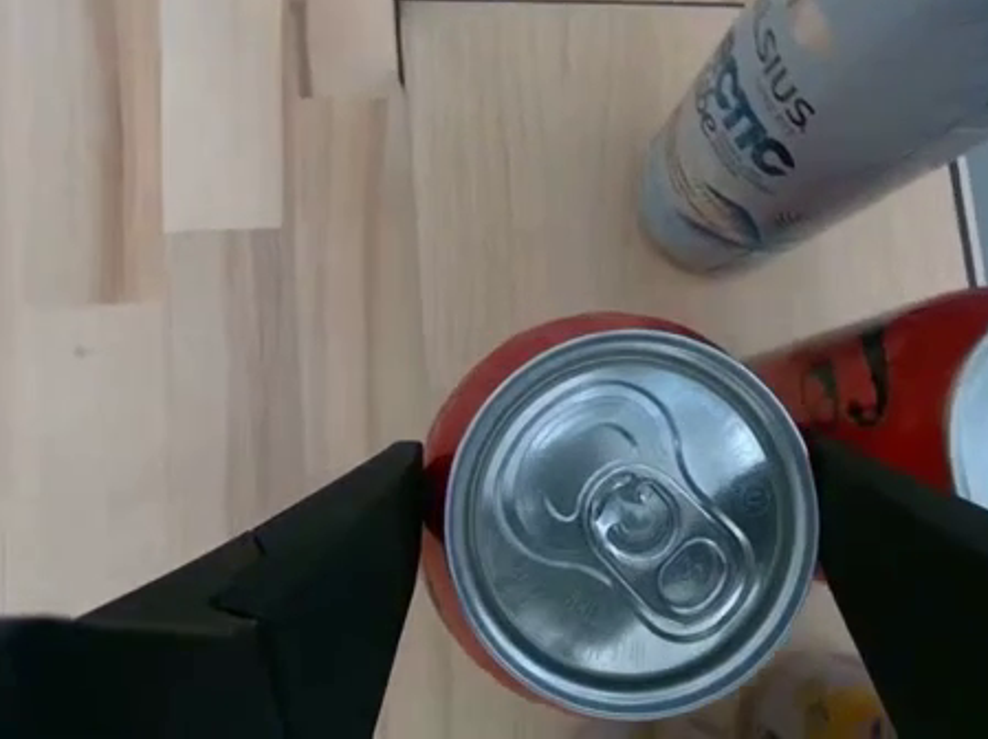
Input: Work out how far left or right the red can at (x=619, y=517) is from the claw.
Output: 0.2 centimetres to the left
Input: Depth reading at the red can at (x=619, y=517)?
Output: 10.1 centimetres
